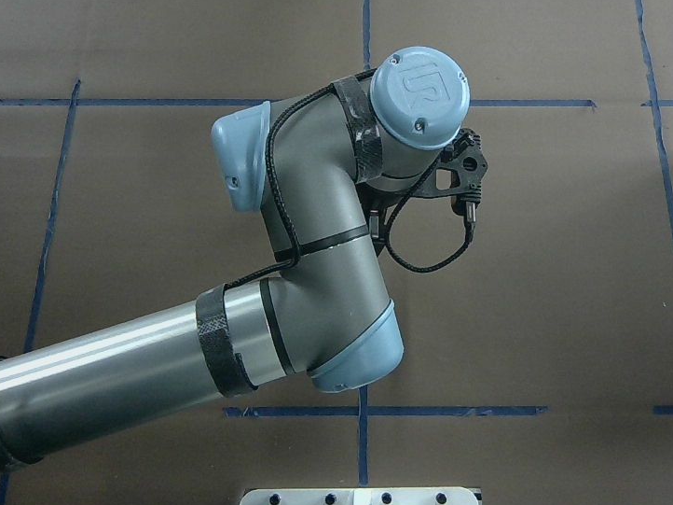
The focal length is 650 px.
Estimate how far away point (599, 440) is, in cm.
75.0
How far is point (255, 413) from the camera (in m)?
0.757
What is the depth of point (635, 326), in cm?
79.4
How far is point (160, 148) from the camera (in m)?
0.871
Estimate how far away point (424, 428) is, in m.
0.749
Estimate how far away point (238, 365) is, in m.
0.459
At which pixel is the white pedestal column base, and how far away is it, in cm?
(415, 501), 71.0 cm
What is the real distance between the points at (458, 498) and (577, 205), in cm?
38.5
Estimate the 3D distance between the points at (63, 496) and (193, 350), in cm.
41.4
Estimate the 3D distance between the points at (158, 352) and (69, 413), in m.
0.071
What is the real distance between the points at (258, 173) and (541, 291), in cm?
46.9
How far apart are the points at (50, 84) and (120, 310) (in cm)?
34.0
